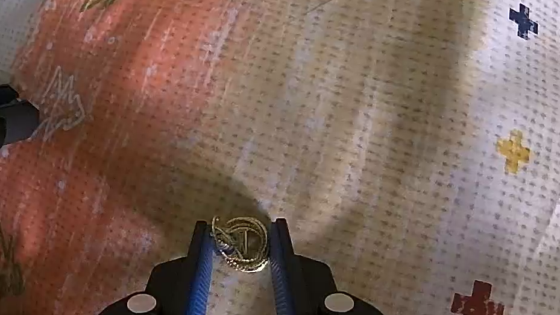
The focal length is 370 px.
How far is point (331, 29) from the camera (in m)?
0.14
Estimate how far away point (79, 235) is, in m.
0.14
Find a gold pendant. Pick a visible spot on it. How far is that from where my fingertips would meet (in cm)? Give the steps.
Where the fingertips would meet: at (249, 248), depth: about 12.9 cm
Gold pendant: at (243, 242), depth: about 12.4 cm
Forward = object depth - fingertip depth = 12.4 - 12.9 = -0.5 cm
Right of the fingertips: about -0.2 cm
Down from the fingertips: about -0.4 cm
Distance = sqrt(forward^2 + right^2 + down^2) = sqrt((-0.5)^2 + (-0.2)^2 + (-0.4)^2) = 0.7 cm
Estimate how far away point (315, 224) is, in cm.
12.1
